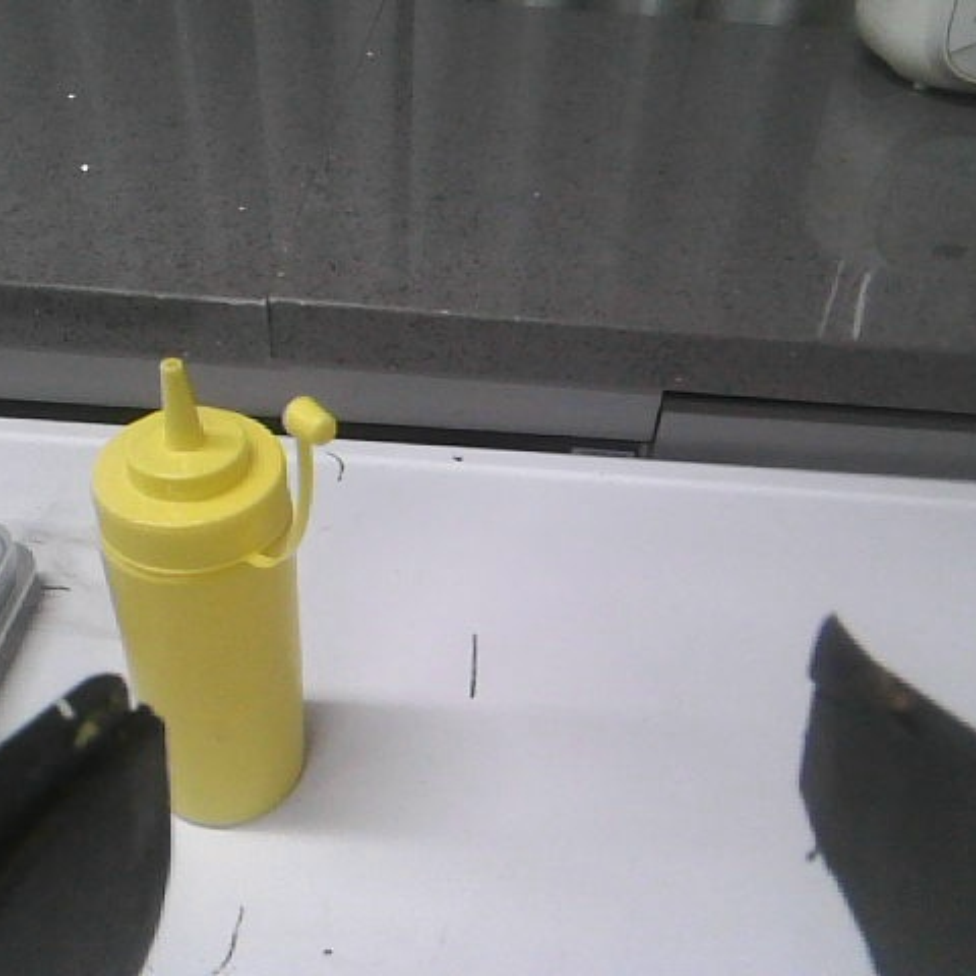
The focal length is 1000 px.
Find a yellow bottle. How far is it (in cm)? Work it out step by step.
Pixel: (200, 527)
Edges: (107, 583), (296, 602)
Span in pixels = √((296 - 107)² + (602 - 583)²) = 190 px
True span ≈ 6.2 cm
Distance = focal length × true span / span in pixels = 1000 × 6.2 / 190 = 32.6 cm
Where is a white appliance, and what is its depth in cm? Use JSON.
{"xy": [972, 45], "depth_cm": 82.8}
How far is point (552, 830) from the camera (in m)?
0.41
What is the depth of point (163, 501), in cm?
30.4
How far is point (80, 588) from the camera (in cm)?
49.5
